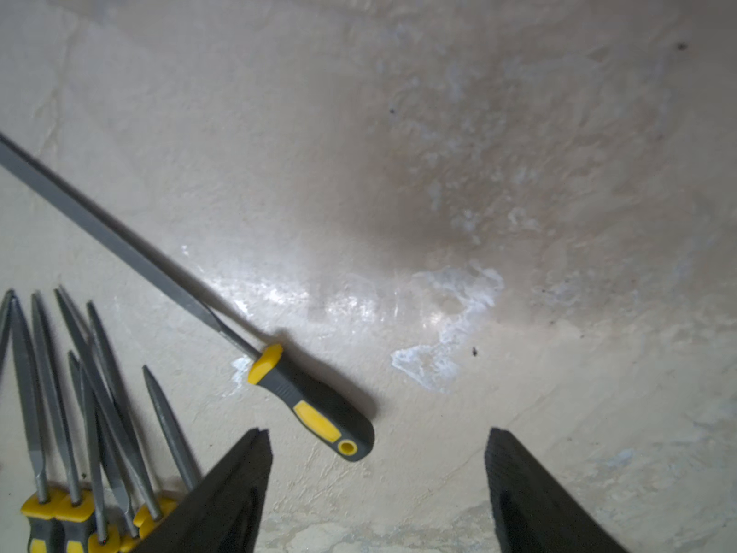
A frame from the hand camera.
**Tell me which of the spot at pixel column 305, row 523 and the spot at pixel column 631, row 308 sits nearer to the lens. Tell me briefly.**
Closer: the spot at pixel column 631, row 308

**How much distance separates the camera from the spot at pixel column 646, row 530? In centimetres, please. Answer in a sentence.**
I'd estimate 18.0 centimetres.

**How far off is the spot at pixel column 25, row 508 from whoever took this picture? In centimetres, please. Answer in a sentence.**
The depth is 16.7 centimetres.

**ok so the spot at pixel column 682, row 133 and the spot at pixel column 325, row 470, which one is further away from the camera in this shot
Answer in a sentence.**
The spot at pixel column 325, row 470, it's more distant.

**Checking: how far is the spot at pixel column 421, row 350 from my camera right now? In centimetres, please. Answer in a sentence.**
It's roughly 13.3 centimetres from the lens.

